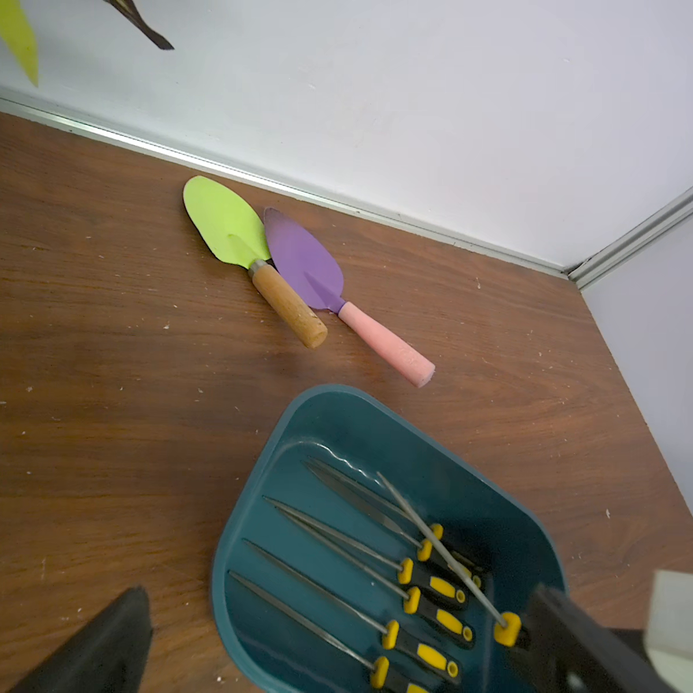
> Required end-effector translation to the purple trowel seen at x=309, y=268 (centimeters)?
2.5 centimetres to the left, 0.4 centimetres up and 32.3 centimetres forward
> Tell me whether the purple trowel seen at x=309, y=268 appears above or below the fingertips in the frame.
above
